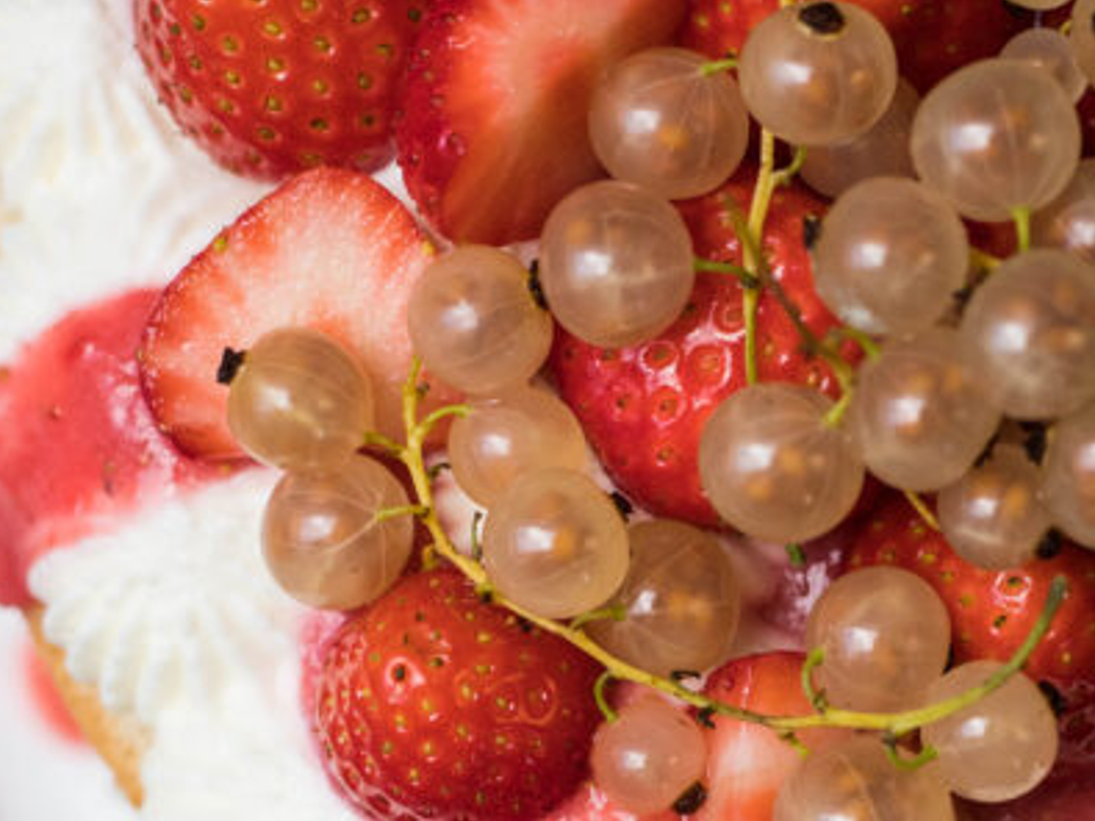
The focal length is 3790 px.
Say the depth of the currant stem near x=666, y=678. 325mm
